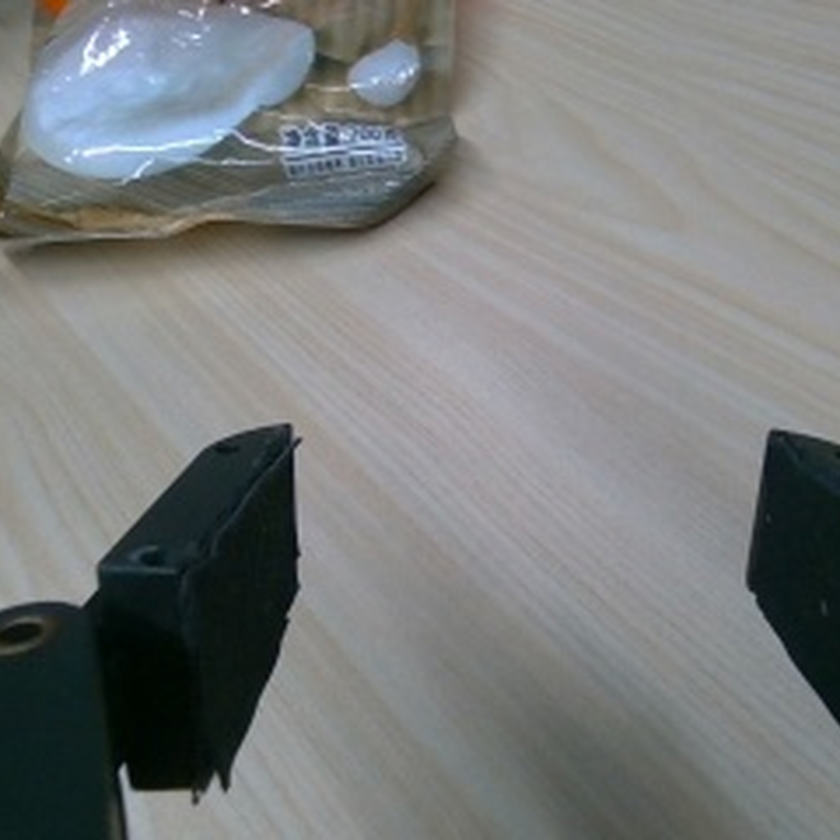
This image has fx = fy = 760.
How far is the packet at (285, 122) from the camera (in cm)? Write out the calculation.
True size ≈ 12.8 cm
Edge pixels: (15, 122), (449, 122)
Apparent size = 449 − 15 = 434 px
Distance from the camera = focal length × true size ÷ apparent size = 760 × 12.8 ÷ 434 = 22.4 cm
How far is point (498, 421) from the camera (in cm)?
17.0
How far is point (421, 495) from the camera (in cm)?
16.2
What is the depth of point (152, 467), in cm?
17.6
